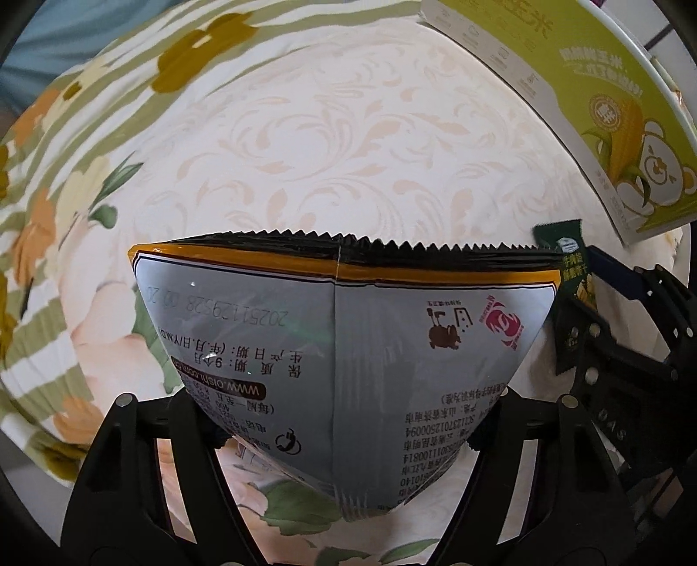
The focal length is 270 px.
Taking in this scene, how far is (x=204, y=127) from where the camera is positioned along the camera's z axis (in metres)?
0.132

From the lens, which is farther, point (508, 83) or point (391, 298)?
point (508, 83)

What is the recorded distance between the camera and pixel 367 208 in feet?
0.414

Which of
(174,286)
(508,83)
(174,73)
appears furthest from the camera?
(174,73)

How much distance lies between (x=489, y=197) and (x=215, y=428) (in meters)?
0.163

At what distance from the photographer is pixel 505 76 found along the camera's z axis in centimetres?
16.5

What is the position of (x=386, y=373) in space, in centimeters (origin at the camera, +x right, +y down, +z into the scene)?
(0.9, 2.6, 6.1)

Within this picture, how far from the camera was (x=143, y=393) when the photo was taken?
0.331ft

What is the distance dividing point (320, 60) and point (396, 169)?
0.341ft

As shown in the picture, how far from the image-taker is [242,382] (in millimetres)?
61

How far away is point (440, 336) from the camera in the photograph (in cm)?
6.7

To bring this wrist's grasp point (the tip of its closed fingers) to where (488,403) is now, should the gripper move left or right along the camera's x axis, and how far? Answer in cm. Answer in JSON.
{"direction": "right", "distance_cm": 3.9}

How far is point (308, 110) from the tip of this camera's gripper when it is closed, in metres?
0.129

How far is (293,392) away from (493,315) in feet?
0.196

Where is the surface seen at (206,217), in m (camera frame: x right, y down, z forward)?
(-0.072, -0.025, 0.121)

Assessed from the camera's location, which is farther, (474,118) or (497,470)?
(474,118)

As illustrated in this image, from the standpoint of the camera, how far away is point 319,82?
0.461ft

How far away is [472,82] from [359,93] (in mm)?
95

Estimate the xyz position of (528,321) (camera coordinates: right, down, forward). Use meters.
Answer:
(0.056, 0.017, 0.069)

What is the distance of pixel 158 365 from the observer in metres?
0.105

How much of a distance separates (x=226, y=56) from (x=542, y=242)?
1.840 feet

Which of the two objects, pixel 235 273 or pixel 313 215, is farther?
pixel 313 215

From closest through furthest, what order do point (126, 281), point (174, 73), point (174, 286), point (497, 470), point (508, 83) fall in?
point (497, 470)
point (174, 286)
point (126, 281)
point (508, 83)
point (174, 73)

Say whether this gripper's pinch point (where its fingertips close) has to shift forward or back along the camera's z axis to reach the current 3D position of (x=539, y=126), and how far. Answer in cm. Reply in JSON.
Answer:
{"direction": "forward", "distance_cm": 2.0}

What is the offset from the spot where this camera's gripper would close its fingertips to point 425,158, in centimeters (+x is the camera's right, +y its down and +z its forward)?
(4.2, -9.4, 0.4)

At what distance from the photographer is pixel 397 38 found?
157 mm

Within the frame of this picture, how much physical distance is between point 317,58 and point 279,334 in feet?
0.601
